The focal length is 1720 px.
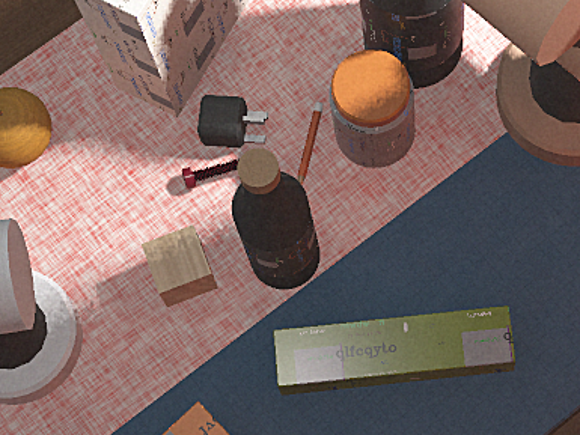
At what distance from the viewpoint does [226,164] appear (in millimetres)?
1487

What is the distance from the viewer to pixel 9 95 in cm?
147.1

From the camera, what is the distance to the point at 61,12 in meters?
2.46

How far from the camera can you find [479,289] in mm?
1448

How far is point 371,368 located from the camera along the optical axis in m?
1.40

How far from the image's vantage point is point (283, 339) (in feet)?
4.63

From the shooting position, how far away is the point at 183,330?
145.9cm

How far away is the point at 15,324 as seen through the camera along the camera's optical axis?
1.27 metres

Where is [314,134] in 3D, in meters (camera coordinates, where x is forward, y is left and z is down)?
(1.495, -0.021, -0.072)

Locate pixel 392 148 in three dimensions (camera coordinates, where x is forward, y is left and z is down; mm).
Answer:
(1444, -86, -58)

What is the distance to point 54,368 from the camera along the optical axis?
4.668 ft
